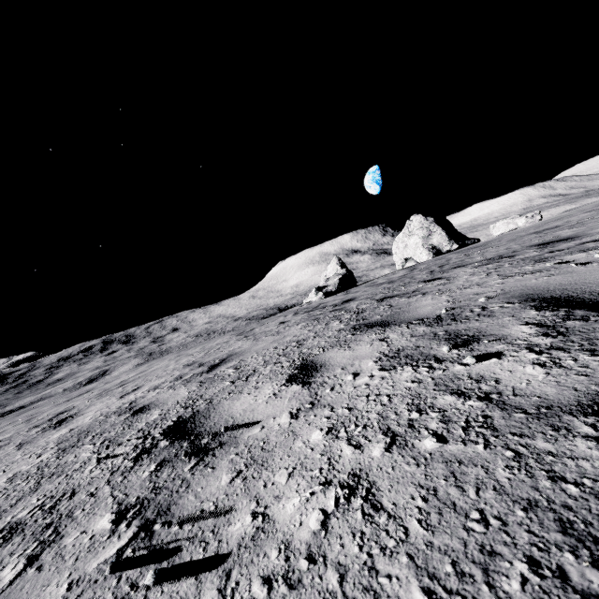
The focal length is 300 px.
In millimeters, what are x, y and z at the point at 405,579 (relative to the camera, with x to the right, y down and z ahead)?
(248, 654, 698)

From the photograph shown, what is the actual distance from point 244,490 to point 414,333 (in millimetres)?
1780

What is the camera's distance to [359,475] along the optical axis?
3.57ft

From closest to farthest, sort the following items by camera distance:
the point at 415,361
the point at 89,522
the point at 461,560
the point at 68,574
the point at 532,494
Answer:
the point at 461,560 → the point at 532,494 → the point at 68,574 → the point at 89,522 → the point at 415,361

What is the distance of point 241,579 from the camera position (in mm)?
854

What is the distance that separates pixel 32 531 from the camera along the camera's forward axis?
5.01ft

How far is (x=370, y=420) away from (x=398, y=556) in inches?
26.7

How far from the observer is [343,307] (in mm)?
6395

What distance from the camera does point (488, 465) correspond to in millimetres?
926

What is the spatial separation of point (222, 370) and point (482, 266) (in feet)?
15.0

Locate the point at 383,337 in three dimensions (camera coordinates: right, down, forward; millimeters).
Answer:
(757, 342, 2705)

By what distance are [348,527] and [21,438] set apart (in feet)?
19.4

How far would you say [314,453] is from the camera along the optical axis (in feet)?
4.36

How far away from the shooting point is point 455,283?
4.35 metres

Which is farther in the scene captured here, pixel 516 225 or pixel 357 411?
pixel 516 225

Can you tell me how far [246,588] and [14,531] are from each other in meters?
1.63

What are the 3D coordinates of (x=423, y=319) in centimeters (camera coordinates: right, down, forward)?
(115, 19, 279)

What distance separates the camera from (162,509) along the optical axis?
1.33 meters

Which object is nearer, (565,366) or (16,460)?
(565,366)

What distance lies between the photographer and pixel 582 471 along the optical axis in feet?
2.62

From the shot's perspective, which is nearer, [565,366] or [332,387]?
[565,366]

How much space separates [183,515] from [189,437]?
0.85 meters

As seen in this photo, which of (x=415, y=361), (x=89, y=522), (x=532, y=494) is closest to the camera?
(x=532, y=494)
